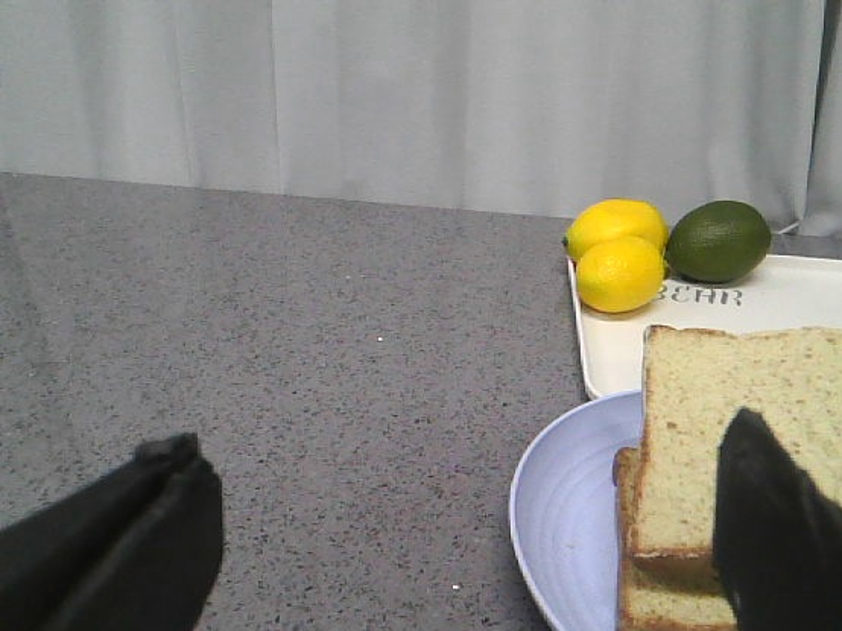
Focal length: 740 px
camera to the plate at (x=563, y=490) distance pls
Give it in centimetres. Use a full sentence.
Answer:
The distance from the camera to the plate at (x=563, y=490) is 37.4 centimeters.
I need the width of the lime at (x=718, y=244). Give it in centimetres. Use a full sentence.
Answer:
The lime at (x=718, y=244) is roughly 7.9 centimeters across.
